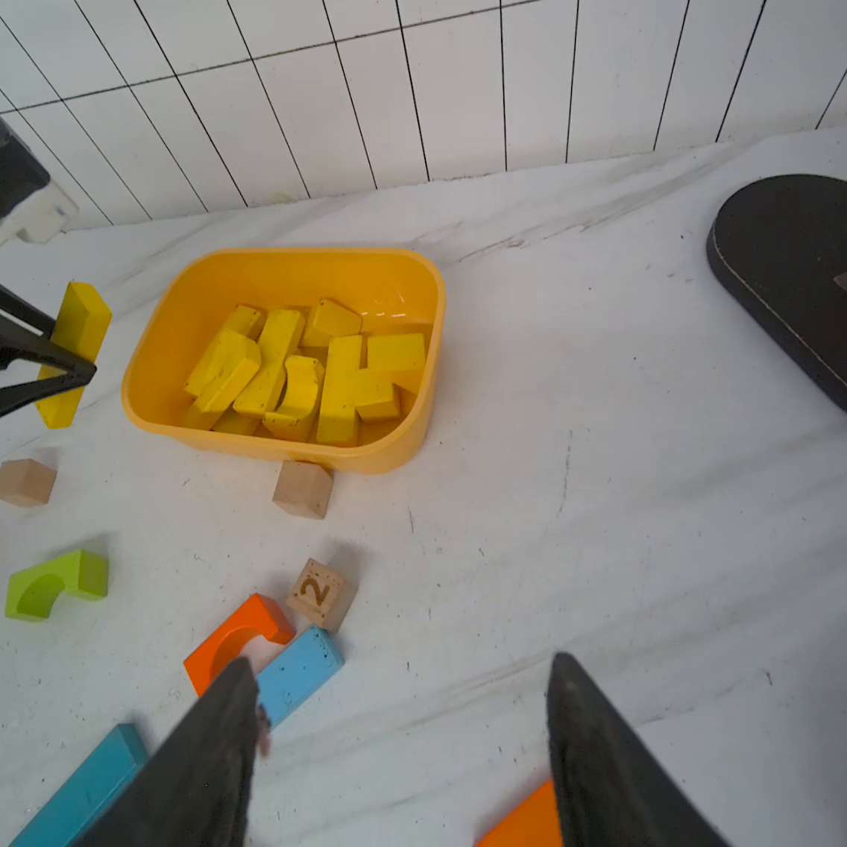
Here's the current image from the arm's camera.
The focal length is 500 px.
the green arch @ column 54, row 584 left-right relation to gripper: Left.
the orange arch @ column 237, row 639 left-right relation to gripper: Left.
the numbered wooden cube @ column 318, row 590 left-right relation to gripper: Left.
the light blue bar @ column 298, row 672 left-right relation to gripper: Left.
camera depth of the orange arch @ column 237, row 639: 13 inches.
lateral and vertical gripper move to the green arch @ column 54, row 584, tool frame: 10 inches to the left, 8 inches down.
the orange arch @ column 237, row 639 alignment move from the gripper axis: 4 inches to the left, 8 inches down.
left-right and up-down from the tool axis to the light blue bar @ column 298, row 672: 3 inches to the left, 8 inches down.
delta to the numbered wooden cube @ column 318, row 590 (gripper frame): 2 inches to the left, 6 inches down, 7 inches forward.
